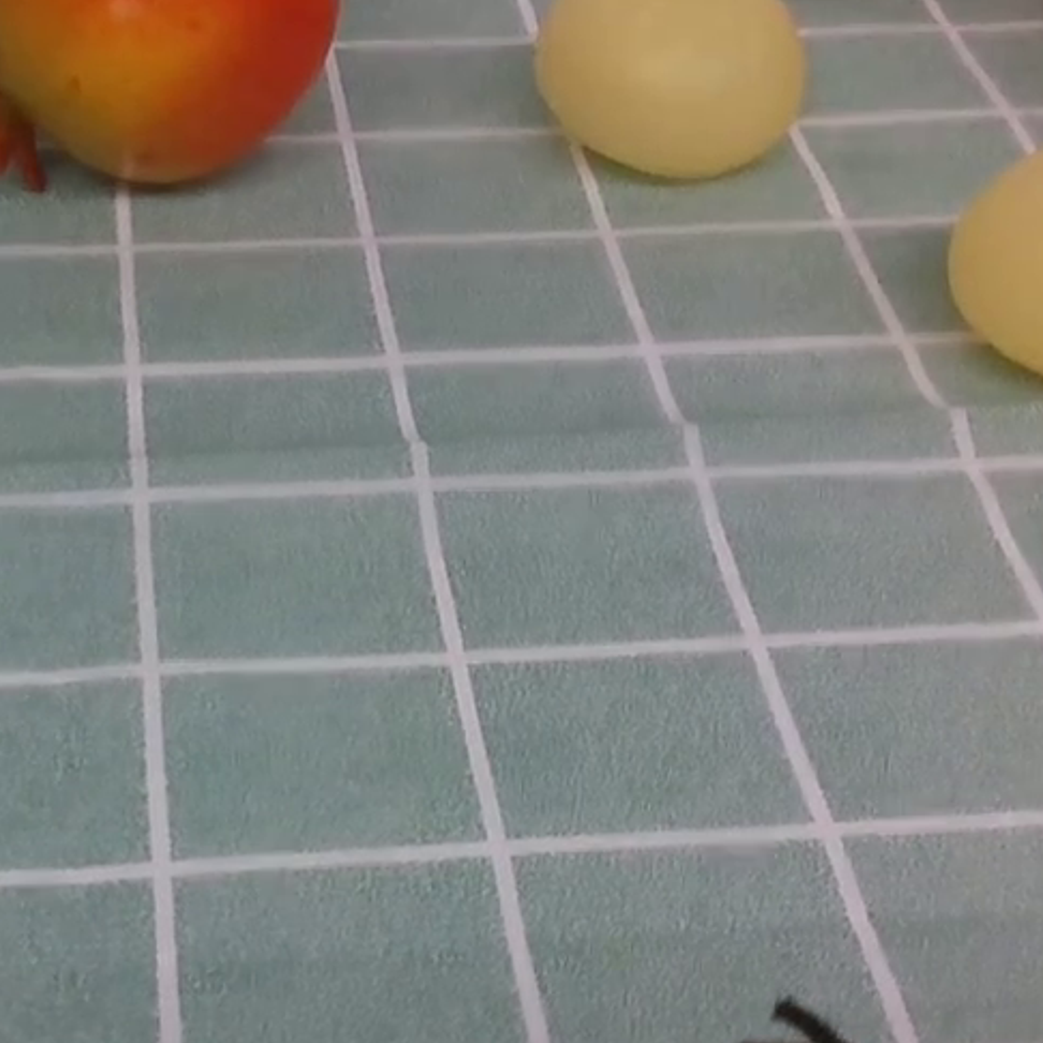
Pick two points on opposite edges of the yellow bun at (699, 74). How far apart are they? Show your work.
Actual size ≈ 5.4 cm
Endpoints: (549, 7), (795, 118)
Size in the image = √((795 - 549)² + (118 - 7)²) = 270 px
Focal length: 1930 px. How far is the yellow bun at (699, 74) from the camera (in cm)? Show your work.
Depth = focal length · actual size / size in the image = 1930 · 5.4 / 270 = 38.6 cm
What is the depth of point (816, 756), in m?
0.286
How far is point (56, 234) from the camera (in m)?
0.379
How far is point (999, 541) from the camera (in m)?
0.320
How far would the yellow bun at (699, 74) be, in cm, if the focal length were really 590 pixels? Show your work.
Depth = focal length · actual size / size in the image = 590 · 5.4 / 270 = 11.8 cm
